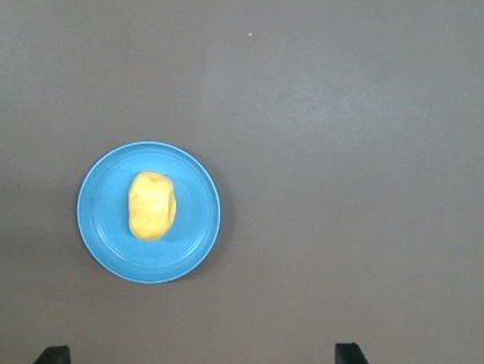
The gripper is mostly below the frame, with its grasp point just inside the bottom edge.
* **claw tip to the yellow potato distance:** 43.8 centimeters
